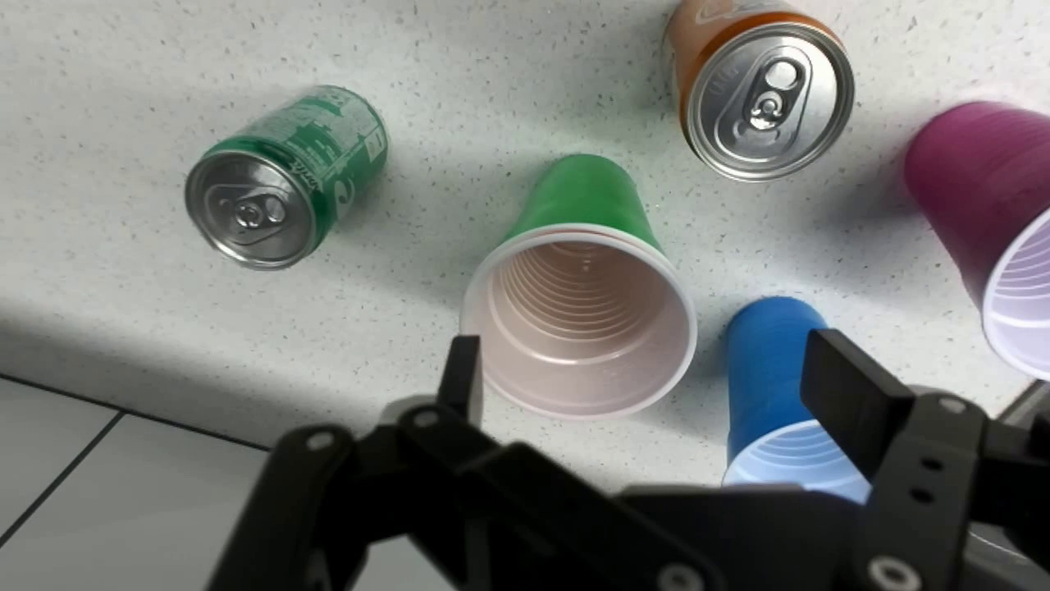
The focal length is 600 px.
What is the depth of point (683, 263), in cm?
35.4
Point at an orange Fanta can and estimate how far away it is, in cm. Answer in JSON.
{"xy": [767, 102], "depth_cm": 19.9}
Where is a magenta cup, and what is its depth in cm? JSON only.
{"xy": [976, 180], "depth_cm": 24.0}
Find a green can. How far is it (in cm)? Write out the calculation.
Position in the image: (287, 176)
Edge pixels: (256, 120), (326, 235)
Size in pixels = √((326 - 256)² + (235 - 120)²) = 135 px
Real size ≈ 5.9 cm
Depth = focal length · real size / size in pixels = 600 · 5.9 / 135 = 26.2 cm
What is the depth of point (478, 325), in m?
0.24
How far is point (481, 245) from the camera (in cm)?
36.6
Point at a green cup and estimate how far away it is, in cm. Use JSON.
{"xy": [586, 193], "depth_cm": 25.7}
